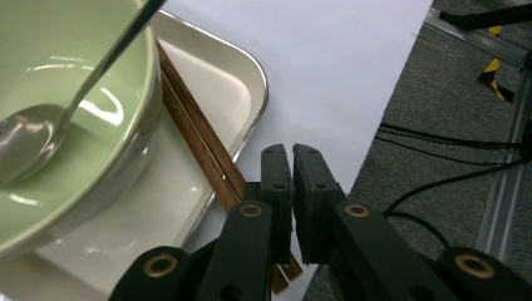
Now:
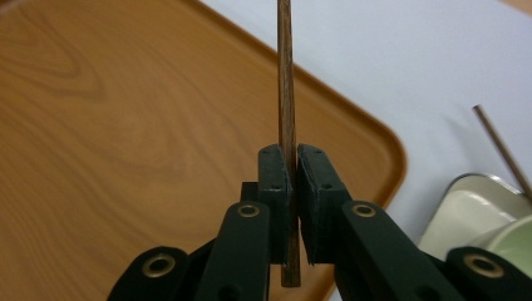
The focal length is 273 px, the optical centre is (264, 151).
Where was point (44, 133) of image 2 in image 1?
out of view
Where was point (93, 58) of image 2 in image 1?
out of view
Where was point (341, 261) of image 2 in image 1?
on the gripper
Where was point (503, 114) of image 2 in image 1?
out of view
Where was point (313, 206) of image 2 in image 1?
on the gripper
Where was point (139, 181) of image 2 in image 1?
out of view
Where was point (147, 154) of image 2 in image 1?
out of view
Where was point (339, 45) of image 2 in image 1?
out of view
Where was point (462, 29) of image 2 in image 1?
out of view
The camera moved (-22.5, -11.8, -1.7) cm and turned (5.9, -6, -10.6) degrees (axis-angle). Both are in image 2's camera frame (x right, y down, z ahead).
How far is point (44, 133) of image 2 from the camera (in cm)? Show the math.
Match in image 1: out of view, so can't triangulate
Estimated depth ≈ 20.6 cm
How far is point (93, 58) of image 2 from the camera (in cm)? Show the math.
Match in image 1: out of view, so can't triangulate
Estimated depth ≈ 23.6 cm
